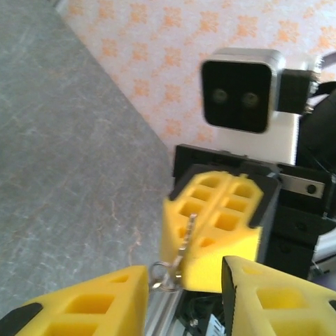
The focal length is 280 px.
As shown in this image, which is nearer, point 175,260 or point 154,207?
point 175,260

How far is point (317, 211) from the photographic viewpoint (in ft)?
0.530

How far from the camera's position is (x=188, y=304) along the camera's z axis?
0.481m

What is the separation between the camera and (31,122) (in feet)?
1.513

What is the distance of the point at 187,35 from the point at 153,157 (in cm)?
32.0

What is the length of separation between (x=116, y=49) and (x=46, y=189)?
514 mm

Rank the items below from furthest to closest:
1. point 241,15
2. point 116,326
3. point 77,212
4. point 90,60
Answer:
1. point 90,60
2. point 241,15
3. point 77,212
4. point 116,326

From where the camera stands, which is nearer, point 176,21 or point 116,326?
point 116,326

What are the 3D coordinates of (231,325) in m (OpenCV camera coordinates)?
(0.018, 0.044, 0.076)

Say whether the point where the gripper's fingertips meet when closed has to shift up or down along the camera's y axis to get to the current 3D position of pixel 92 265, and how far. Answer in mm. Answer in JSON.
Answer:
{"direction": "down", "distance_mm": 104}

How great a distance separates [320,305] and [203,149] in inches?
5.26

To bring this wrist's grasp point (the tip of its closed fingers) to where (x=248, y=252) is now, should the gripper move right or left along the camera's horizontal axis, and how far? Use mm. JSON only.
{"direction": "right", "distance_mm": 30}

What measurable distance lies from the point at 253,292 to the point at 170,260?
0.191ft

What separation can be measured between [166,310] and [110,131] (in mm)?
376

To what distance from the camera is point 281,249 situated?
0.543 ft

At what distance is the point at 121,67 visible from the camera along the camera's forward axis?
0.785 metres

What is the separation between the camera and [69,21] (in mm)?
791

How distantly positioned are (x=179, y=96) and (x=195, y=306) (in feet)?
1.698

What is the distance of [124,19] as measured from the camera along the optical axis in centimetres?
73.6

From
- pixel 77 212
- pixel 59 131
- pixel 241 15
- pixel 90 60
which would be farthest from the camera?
pixel 90 60

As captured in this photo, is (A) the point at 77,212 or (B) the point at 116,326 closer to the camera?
(B) the point at 116,326

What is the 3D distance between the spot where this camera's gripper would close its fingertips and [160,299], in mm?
402

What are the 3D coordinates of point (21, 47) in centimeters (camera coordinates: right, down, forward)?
(-28.6, -23.4, 54.7)

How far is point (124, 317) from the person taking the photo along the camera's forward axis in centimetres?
6.2

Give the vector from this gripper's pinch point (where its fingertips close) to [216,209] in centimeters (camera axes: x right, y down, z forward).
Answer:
(1.8, -1.5, 3.8)

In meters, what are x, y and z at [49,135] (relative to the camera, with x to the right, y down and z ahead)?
(-0.200, -0.055, 0.473)

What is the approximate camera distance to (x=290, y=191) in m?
0.167
